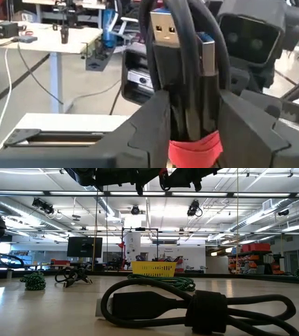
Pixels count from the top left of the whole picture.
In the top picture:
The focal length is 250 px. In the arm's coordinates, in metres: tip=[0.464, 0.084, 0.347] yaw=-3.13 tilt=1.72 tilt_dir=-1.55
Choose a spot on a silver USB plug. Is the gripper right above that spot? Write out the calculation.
Silver USB plug: at (163, 30)
Going straight down, the gripper lands at: (195, 102)
Gap right in the image ≈ -0.015 m
Gap up in the image ≈ -0.004 m
Image right, in the arm's axes = (cos(yaw), sin(yaw)) = (cos(-3.13), sin(-3.13)) = (-1.000, -0.012)
Image up, in the arm's axes = (-sin(yaw), cos(yaw)) = (0.012, -1.000)
Move = gap right × image right + gap up × image up = -0.015 × (-1.000, -0.012) + (-0.004) × (0.012, -1.000) = (0.015, 0.004) m
Target = tip + move = (0.464, 0.084) + (0.015, 0.004) = (0.479, 0.088) m
Distance to move = √(0.015² + 0.004²) = 0.016 m
Lined up (within 0.02 m)? 0.016 < 0.02, so yes
